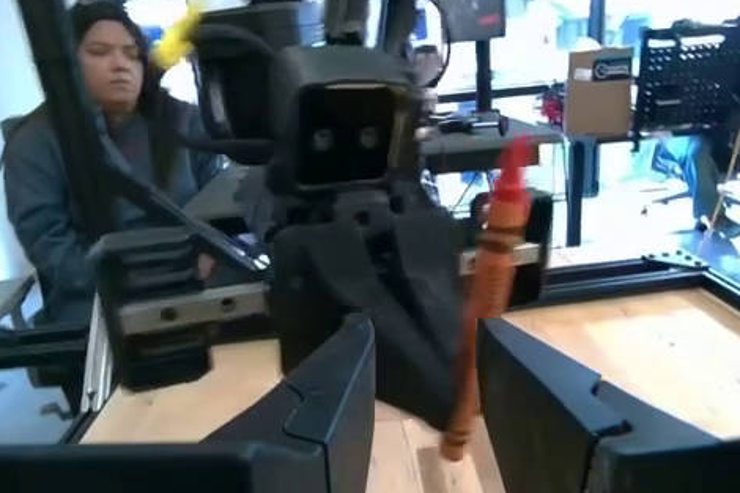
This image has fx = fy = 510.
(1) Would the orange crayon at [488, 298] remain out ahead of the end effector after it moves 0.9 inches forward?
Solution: No.
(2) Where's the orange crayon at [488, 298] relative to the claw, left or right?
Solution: Right.
